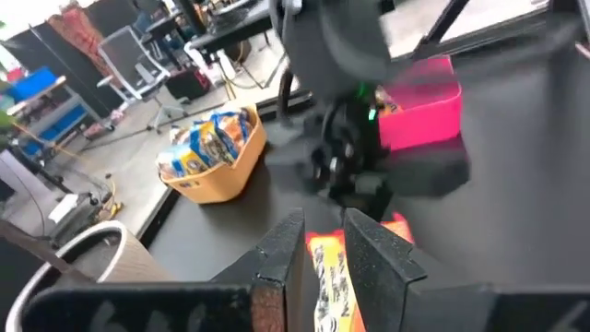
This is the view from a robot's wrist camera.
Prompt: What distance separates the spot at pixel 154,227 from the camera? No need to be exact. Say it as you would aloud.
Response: fifty-six centimetres

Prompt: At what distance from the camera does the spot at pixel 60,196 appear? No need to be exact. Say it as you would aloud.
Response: three hundred twenty-four centimetres

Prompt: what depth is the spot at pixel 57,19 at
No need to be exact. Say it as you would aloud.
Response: three hundred seventy-four centimetres

